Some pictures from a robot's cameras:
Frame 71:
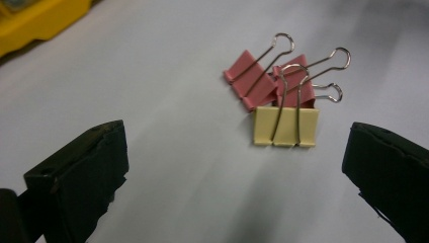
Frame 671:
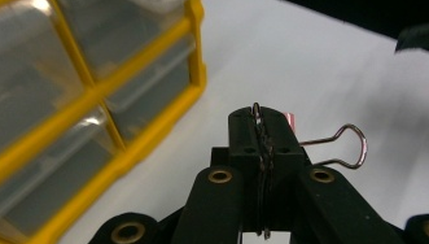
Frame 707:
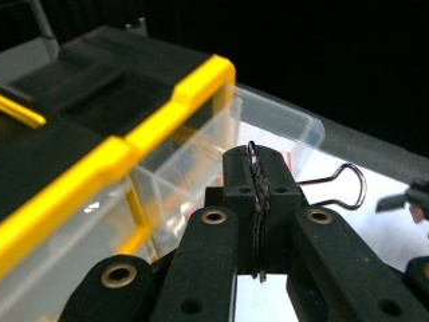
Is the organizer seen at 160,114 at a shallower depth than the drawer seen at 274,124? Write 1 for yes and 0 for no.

1

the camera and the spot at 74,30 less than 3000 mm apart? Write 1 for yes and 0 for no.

1

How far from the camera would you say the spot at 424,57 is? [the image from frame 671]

Approximately 437 mm

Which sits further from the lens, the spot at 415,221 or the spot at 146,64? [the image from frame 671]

The spot at 146,64

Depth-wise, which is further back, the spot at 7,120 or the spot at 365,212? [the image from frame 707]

The spot at 365,212

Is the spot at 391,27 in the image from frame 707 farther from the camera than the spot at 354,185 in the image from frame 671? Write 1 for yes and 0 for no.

1

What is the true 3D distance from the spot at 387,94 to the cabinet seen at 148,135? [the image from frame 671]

Approximately 332 mm

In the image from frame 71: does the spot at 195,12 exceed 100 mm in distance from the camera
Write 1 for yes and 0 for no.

1

